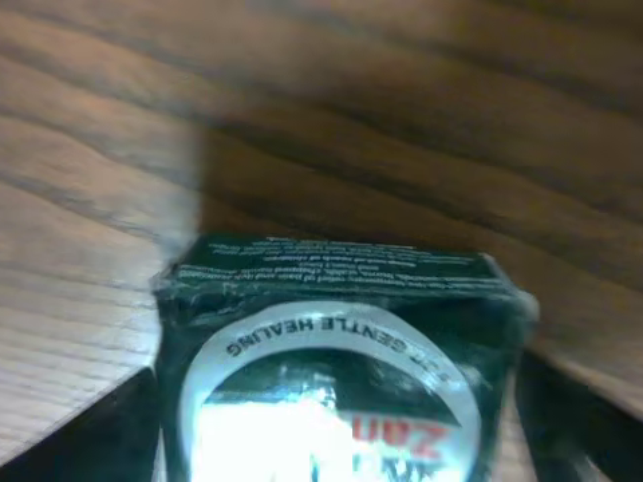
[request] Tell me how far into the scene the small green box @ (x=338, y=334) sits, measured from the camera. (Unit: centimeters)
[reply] 6.9 centimeters
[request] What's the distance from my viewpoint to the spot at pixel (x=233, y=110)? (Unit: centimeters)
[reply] 8.9 centimeters
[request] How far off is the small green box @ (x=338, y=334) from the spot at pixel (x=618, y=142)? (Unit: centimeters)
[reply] 6.9 centimeters
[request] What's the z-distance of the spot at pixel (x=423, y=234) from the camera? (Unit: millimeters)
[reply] 94 millimeters
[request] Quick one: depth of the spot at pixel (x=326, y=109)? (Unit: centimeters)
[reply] 8.8 centimeters
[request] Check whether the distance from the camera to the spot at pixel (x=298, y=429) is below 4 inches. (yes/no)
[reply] yes
